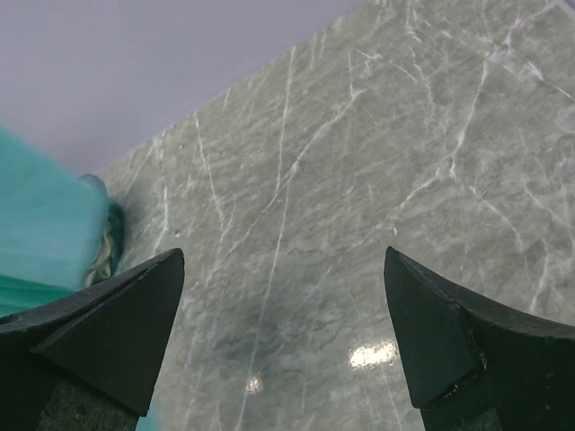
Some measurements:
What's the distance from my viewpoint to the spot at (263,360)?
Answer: ~41.1 centimetres
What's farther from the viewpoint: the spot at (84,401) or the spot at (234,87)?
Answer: the spot at (234,87)
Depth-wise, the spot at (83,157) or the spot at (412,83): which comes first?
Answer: the spot at (412,83)
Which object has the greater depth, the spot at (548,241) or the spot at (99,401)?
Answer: the spot at (548,241)
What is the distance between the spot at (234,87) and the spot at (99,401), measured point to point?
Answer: ~67.3 centimetres
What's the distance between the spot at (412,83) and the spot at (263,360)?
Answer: ~40.0 centimetres
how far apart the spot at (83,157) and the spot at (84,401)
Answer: ~87.4 centimetres
